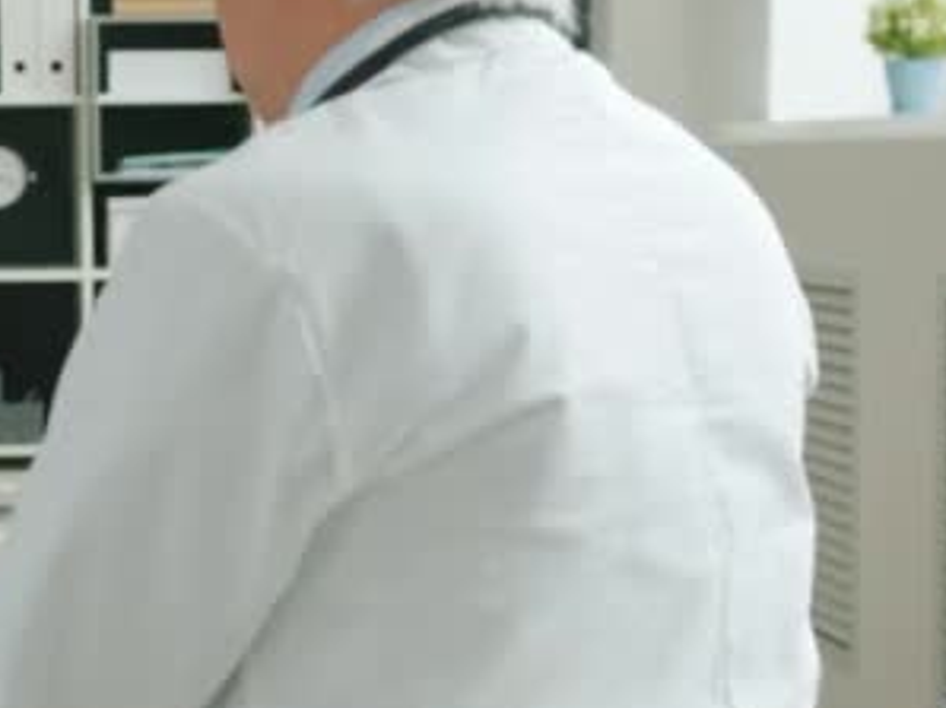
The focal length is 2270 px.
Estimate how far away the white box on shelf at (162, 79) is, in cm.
494.1
